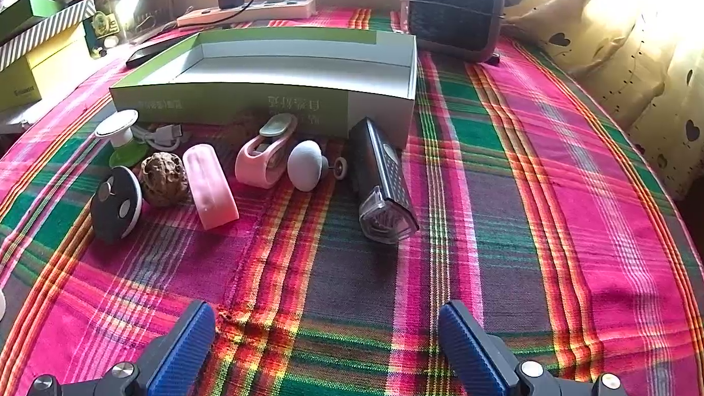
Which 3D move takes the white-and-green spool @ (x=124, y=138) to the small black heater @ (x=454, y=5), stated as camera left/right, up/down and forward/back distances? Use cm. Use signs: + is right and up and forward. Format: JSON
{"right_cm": 27.9, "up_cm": 17.9, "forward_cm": 8.5}
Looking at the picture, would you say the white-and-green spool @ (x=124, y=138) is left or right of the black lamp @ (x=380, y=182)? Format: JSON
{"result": "left"}
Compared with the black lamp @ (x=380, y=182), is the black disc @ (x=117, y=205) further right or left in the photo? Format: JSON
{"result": "left"}
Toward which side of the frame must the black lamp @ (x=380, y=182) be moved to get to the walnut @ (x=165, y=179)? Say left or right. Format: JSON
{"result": "left"}
